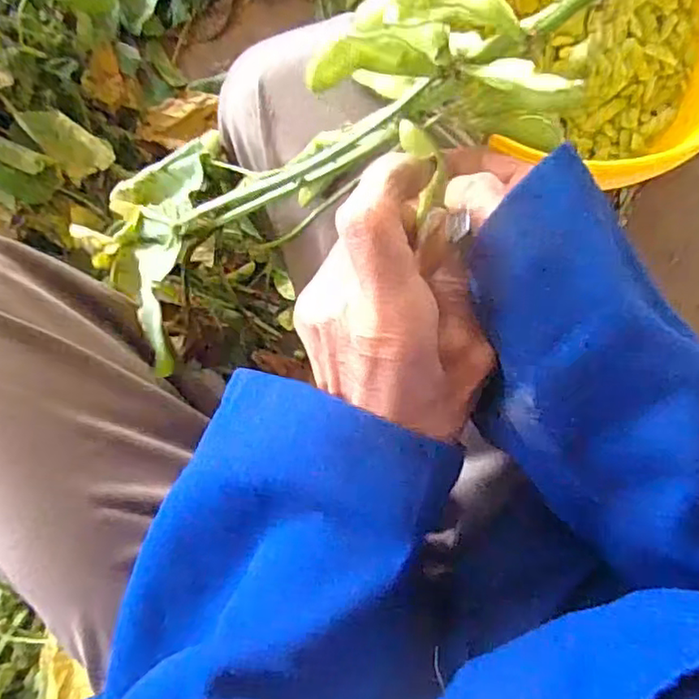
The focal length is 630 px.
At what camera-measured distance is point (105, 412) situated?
0.358m

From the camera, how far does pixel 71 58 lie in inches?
26.30

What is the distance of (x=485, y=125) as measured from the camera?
0.854ft

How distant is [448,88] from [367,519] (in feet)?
0.591

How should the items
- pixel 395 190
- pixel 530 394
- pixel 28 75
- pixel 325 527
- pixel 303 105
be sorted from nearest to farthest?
pixel 395 190 → pixel 530 394 → pixel 325 527 → pixel 303 105 → pixel 28 75

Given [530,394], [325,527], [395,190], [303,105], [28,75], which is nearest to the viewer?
[395,190]

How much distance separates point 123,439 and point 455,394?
196mm

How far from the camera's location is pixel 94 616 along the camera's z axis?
32.5 cm

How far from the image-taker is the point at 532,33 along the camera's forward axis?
242 millimetres

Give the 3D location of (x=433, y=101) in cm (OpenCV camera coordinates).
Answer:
(3.7, -10.5, 27.0)

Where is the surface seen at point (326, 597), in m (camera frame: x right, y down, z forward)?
(-0.008, 0.096, 0.241)

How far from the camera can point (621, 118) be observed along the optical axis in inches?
20.71

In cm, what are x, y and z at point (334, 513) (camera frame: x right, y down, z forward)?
(-0.6, 6.6, 25.0)

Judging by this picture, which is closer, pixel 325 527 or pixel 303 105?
pixel 325 527

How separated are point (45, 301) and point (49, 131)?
247mm

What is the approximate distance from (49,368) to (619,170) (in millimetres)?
369

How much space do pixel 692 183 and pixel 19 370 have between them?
24.61 inches

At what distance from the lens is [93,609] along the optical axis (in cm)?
32.5

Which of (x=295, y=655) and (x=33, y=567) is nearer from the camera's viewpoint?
(x=295, y=655)

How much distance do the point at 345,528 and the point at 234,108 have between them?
0.224 m

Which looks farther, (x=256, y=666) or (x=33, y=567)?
(x=33, y=567)

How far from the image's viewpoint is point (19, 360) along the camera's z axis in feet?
1.118

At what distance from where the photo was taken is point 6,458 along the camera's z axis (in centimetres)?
32.9
